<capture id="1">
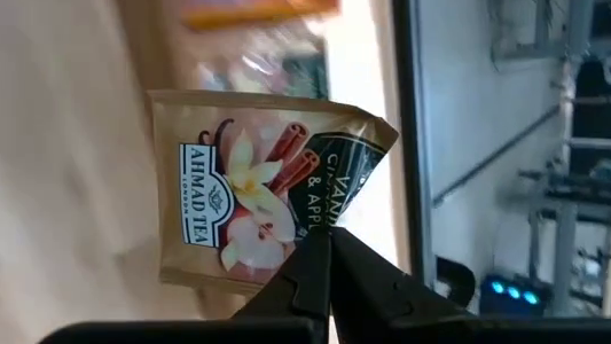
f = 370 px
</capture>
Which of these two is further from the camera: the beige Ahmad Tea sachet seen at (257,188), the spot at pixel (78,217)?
That's the spot at pixel (78,217).
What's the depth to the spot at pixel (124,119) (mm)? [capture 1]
184 mm.
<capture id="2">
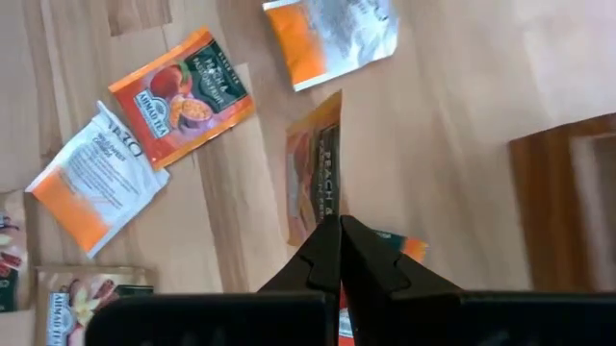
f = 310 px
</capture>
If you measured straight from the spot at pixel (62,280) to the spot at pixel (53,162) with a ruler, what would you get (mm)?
Close to 76 mm.
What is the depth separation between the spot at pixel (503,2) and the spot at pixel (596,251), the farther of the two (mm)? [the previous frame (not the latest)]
Estimated 367 mm.
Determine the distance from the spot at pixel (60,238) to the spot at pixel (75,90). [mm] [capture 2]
Around 97 mm.
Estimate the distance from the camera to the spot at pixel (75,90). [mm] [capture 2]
Approximately 205 mm.
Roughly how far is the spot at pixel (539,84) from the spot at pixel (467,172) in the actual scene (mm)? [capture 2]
About 73 mm apart.
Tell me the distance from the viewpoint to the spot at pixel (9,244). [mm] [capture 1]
155 mm, roughly.
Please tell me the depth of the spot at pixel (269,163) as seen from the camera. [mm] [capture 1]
Looks like 109 mm.
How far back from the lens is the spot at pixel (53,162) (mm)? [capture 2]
It's roughly 201 mm from the lens.
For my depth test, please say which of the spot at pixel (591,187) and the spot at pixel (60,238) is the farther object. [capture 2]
That's the spot at pixel (60,238).
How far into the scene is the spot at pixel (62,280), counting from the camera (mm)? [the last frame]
I'd estimate 198 mm.
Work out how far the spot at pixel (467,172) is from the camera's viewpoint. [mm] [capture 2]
I'd estimate 196 mm.
